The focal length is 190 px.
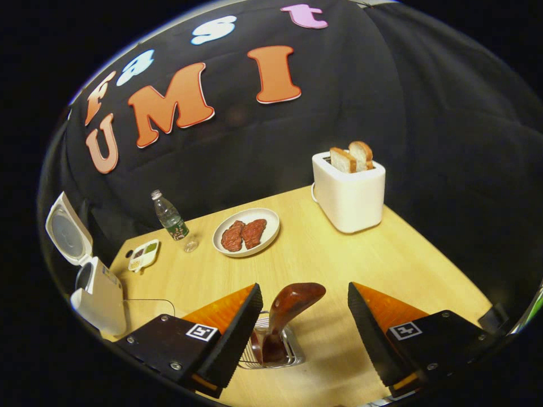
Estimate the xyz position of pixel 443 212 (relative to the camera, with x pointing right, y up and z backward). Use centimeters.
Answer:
(65.7, -3.8, -46.9)

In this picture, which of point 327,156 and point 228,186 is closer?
point 327,156

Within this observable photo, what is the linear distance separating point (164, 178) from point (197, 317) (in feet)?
2.401

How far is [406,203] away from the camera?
25.77 inches

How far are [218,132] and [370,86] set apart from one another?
607 millimetres

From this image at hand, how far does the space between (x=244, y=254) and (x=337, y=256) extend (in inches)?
8.21

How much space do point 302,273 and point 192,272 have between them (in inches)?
11.28

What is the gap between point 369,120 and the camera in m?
0.562

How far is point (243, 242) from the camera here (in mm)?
468

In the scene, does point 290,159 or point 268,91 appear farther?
point 290,159

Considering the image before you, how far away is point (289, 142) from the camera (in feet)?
2.030

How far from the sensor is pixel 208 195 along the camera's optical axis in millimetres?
713

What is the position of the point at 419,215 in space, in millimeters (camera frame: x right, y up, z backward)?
(634, -55, -599)

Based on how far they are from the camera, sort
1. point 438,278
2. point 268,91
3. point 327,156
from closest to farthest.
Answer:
point 438,278 < point 327,156 < point 268,91

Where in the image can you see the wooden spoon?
(284,317)

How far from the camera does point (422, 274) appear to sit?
21.3cm

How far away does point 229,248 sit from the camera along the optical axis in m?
0.446

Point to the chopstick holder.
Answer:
(293, 354)

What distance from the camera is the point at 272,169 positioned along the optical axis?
0.671 metres
